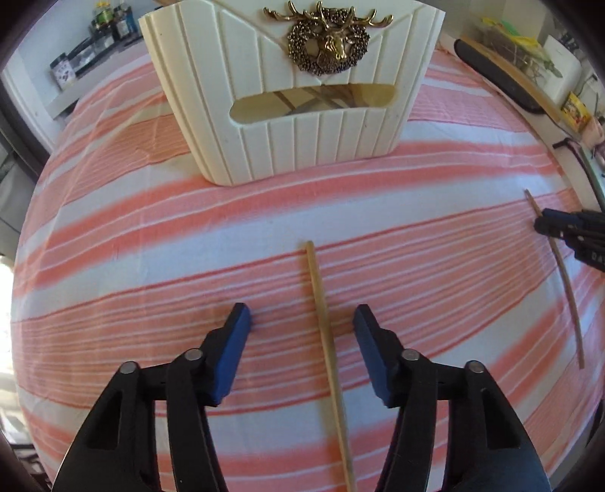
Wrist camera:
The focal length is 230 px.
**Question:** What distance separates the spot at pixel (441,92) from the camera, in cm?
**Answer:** 21.8 cm, roughly.

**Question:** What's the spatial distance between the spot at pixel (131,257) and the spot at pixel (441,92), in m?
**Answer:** I get 0.386 m.

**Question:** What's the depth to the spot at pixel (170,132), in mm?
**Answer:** The depth is 177 mm.

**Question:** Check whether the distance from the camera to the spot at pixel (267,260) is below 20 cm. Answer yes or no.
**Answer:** yes

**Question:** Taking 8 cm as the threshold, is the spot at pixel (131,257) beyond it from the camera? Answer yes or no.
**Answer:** yes

